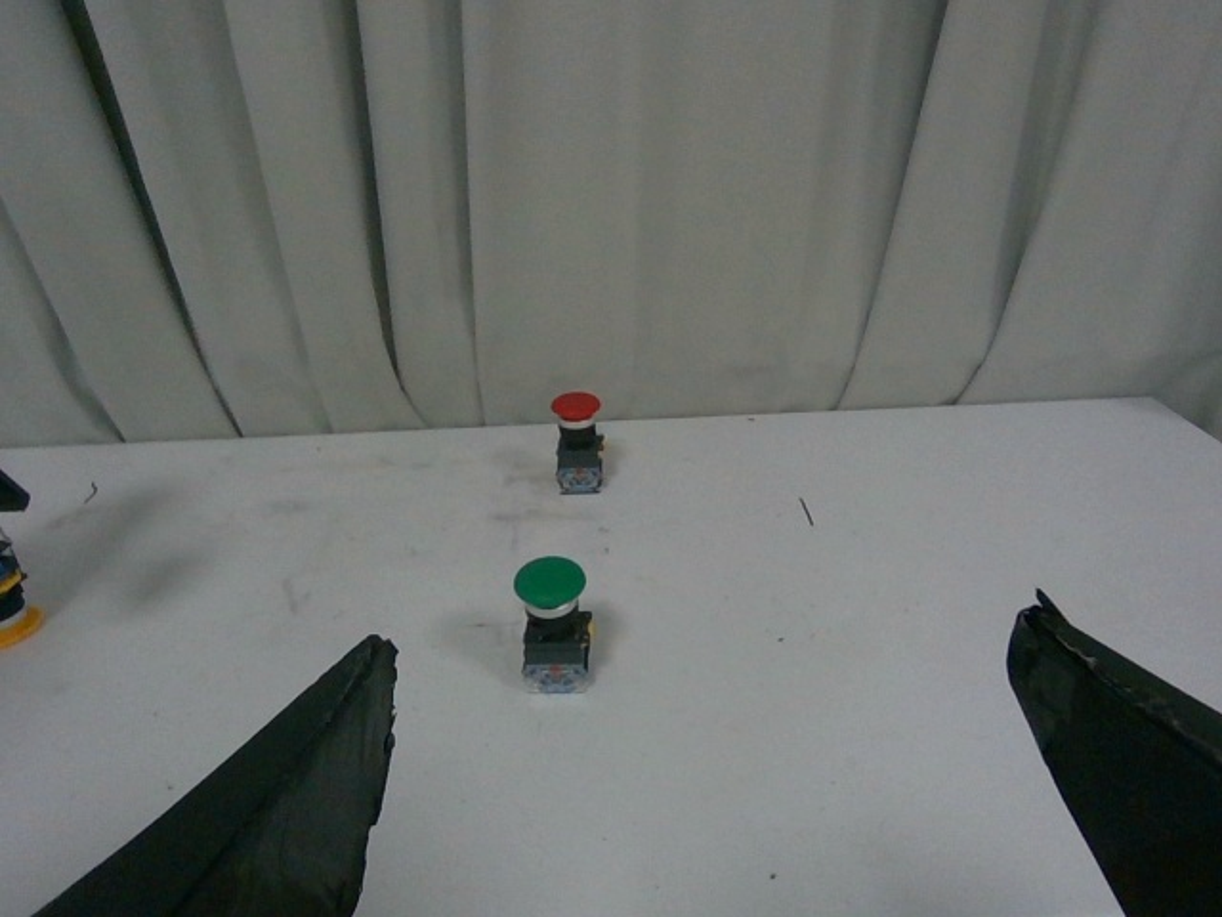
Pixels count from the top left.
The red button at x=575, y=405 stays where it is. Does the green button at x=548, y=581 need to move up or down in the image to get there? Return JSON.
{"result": "up"}
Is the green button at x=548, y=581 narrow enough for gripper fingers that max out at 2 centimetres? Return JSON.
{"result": false}
